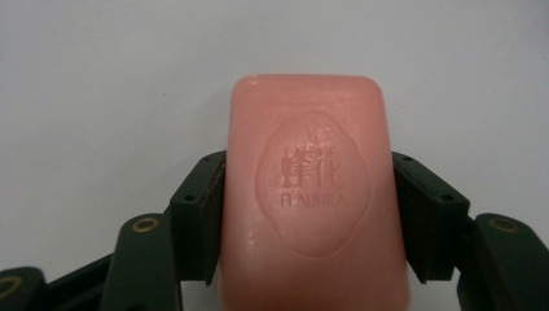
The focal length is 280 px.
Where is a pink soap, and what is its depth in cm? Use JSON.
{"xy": [313, 248], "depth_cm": 7.4}
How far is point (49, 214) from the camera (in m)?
0.107
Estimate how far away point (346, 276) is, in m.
0.072
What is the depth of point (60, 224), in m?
0.106
